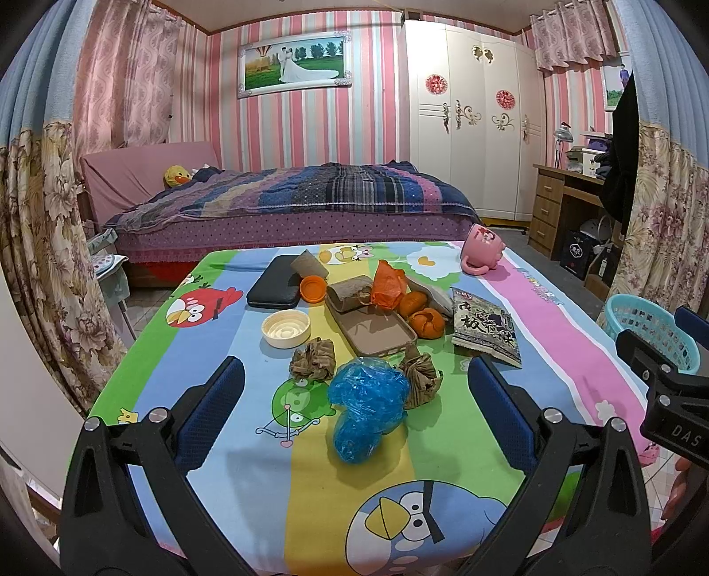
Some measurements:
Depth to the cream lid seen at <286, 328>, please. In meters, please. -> Somewhere near 0.328 m.
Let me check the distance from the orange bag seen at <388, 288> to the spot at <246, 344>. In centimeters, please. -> Just about 19.7 cm.
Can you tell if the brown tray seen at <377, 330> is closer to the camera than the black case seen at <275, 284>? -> yep
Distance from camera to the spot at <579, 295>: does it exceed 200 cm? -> nope
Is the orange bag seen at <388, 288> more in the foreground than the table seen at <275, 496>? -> nope
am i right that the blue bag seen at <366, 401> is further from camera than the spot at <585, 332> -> nope
